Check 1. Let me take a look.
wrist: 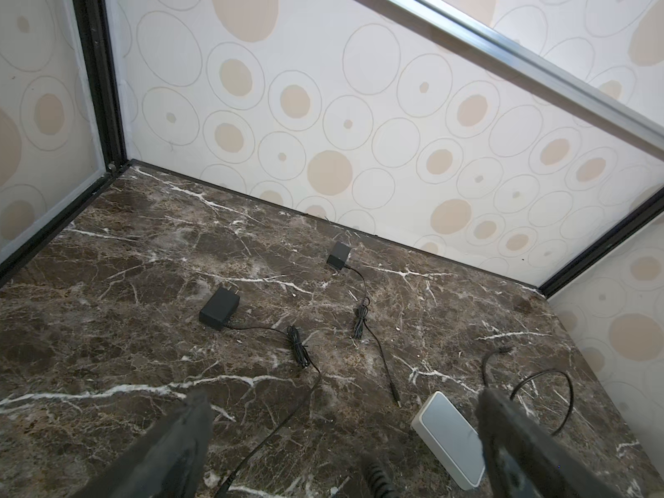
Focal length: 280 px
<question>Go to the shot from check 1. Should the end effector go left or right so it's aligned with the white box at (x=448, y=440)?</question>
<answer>right</answer>
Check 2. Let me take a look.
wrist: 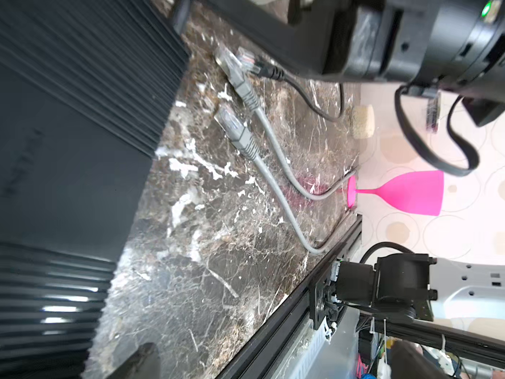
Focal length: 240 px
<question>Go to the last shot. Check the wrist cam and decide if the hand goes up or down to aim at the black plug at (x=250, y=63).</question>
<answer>up</answer>
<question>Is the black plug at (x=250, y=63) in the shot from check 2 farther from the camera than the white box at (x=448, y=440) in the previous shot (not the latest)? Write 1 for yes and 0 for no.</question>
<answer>0</answer>
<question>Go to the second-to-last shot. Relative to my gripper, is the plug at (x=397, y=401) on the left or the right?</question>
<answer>right</answer>
